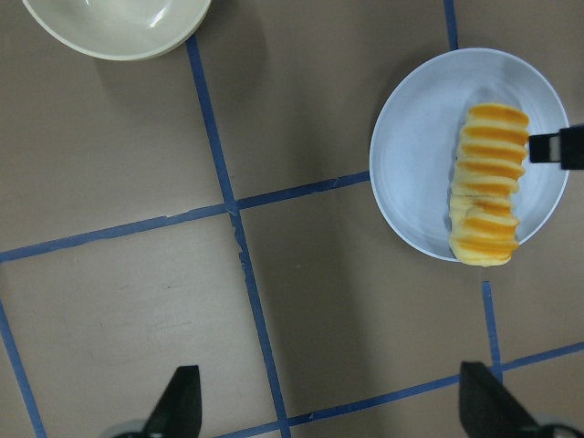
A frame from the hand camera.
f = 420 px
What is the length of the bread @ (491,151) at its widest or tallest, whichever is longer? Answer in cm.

14.9

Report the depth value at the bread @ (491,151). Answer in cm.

38.4

